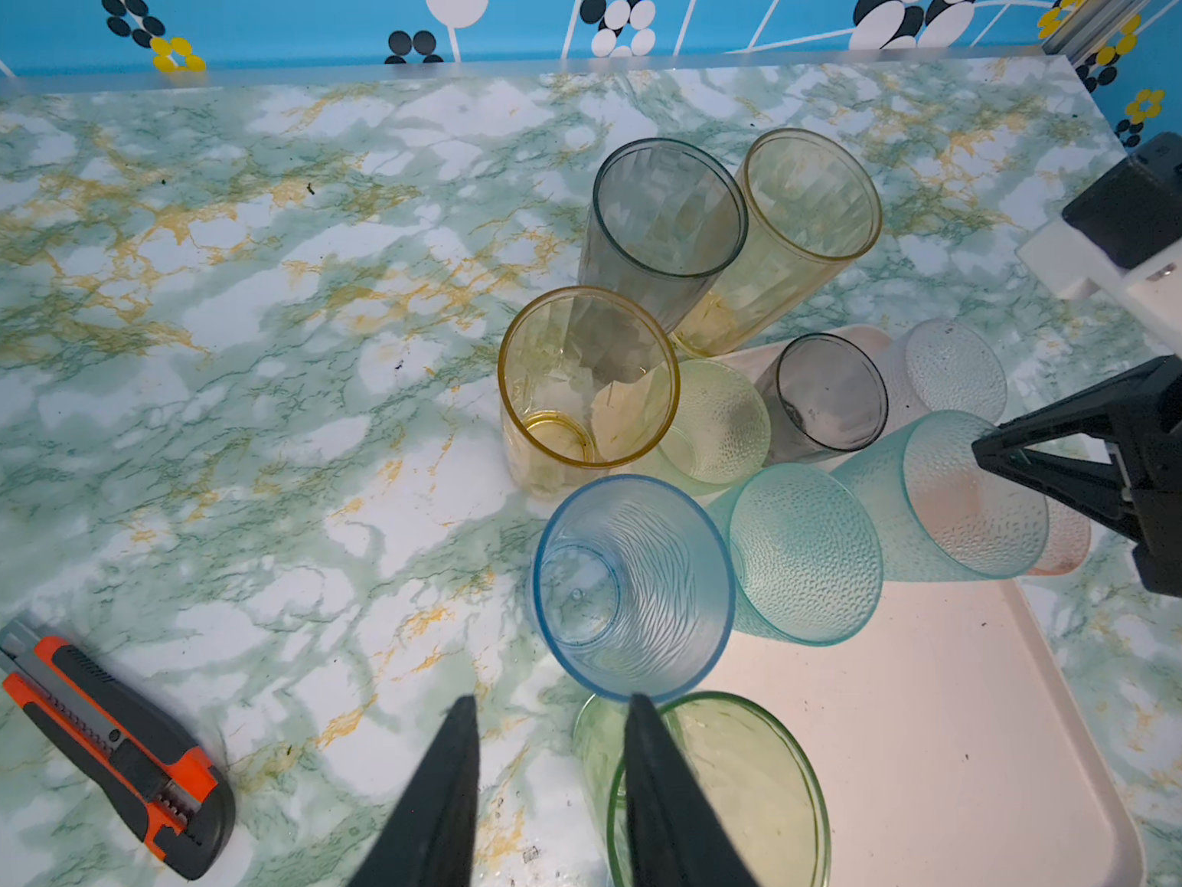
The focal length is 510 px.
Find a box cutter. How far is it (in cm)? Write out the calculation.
Pixel: (157, 777)
Edges: (13, 620), (221, 849)
Span in the image = √((221 - 13)² + (849 - 620)²) = 309 px
Physical span ≈ 16.4 cm
Distance from the camera = focal length · physical span / span in the image = 510 · 16.4 / 309 = 27.1 cm
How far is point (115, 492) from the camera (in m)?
0.316
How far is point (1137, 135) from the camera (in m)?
0.582
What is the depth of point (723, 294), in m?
0.318
